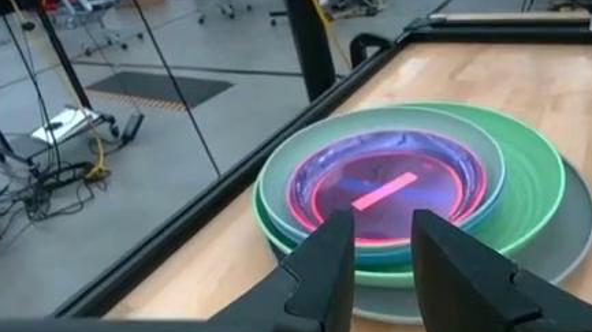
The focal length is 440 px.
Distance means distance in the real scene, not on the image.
1. How far apart, point to point, are pixel 579,85 and pixel 110,181? Answer in a sentence.
They're about 2.31 m apart.
2. the depth at pixel 579,85? Answer in a sentence.
It's 0.50 m away.
3. Need the closer of pixel 6,242 and pixel 14,284 to the camera. Answer in a sentence.
Pixel 14,284 is closer to the camera.
4. Q: distance between pixel 95,25 and pixel 14,284? Answer in a sentence.
It comes to 4.36 m.
5. Camera-to-pixel 59,226 range? Tell me briefly.
Estimated at 2.14 m.
6. what depth is pixel 110,181 at
Tell me briefly.
Around 2.40 m.
7. Estimate how far pixel 133,96 lies from pixel 6,242 in the physical scene. Answer in a sentence.
I get 1.63 m.
